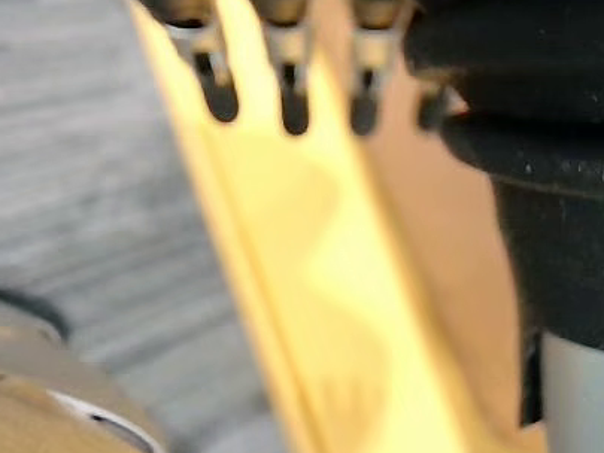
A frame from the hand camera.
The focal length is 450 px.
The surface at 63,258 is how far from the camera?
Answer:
approximately 480 mm
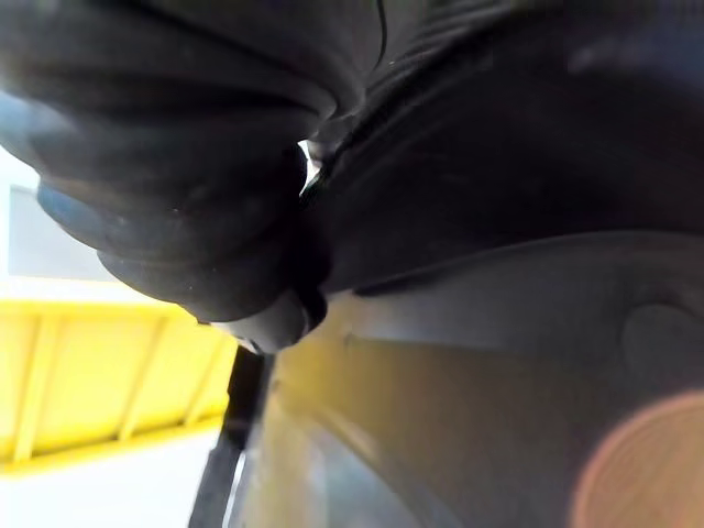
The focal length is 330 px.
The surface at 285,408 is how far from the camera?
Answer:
approximately 184 mm
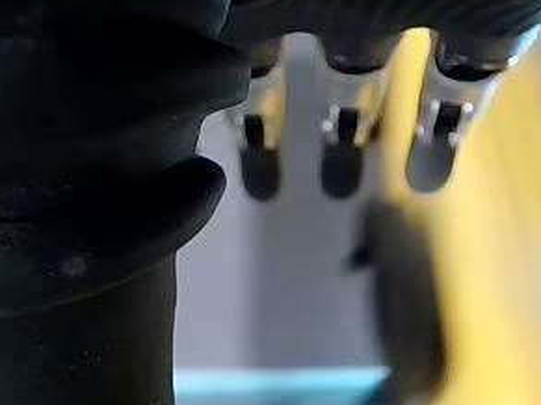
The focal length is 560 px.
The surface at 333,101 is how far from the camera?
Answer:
approximately 167 mm
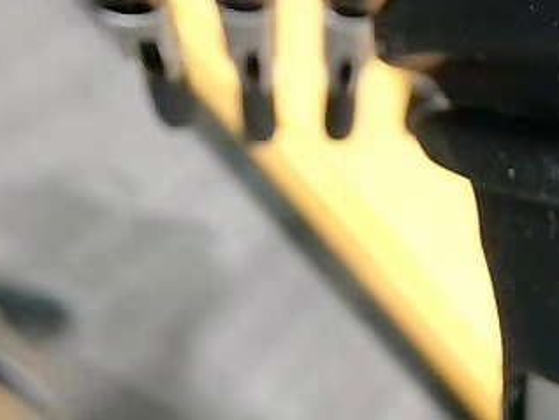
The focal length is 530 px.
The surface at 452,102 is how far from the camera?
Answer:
approximately 74 mm
